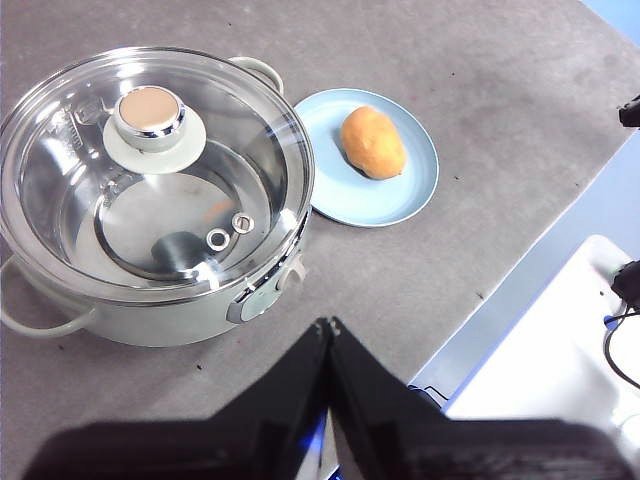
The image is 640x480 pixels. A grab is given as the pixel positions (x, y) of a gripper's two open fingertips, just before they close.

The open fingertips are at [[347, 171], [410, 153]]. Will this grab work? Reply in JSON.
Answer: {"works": true}

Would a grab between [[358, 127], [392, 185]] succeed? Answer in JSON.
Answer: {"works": false, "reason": "finger_hits_object"}

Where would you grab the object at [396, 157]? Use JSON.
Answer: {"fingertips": [[336, 148], [408, 162]]}

